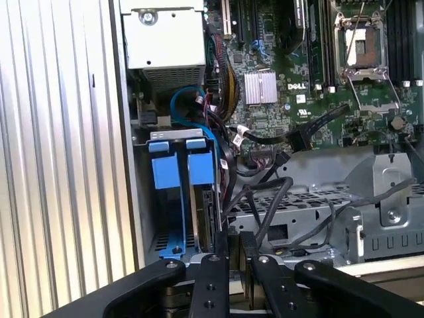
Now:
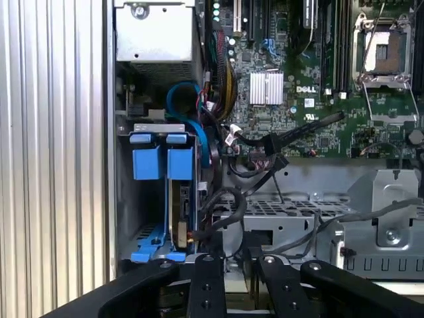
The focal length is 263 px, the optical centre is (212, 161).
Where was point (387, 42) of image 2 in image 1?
[364, 38]
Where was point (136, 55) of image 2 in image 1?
[149, 62]
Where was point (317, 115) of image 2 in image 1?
[309, 110]
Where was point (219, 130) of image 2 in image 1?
[226, 131]
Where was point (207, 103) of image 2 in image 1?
[210, 106]
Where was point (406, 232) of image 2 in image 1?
[405, 210]
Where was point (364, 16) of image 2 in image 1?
[341, 15]
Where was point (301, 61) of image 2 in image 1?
[290, 59]
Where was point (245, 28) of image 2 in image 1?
[235, 31]
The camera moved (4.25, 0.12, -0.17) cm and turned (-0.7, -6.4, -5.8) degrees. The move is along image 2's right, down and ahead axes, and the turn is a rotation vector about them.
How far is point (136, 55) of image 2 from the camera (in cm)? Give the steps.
Match in image 1: (149, 62)
Lens distortion: small
Corrected for the turn = (149, 62) rotated by (0.7, 6.4, 5.8) degrees = (189, 56)
Parallax in x = 189 - 136 = 53 px
Pixels from centre = 189 - 212 = -23 px
Depth = (focal length * move right - pixels from centre * move ahead) / parallax = (263 * 4.25 - (-23) * (-0.17)) / 53 = (1117.75 - 3.91) / 53 = 1113.84 / 53 = 21.0 cm
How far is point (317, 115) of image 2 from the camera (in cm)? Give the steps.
Match in image 1: (309, 110)
Lens distortion: small
Corrected for the turn = (309, 110) rotated by (0.7, 6.4, 5.8) degrees = (349, 116)
Parallax in x = 349 - 317 = 32 px
Pixels from centre = 349 - 212 = 137 px
Depth = (focal length * move right - pixels from centre * move ahead) / parallax = (263 * 4.25 - 137 * (-0.17)) / 32 = (1117.75 - (-23.29)) / 32 = 1141.04 / 32 = 35.7 cm
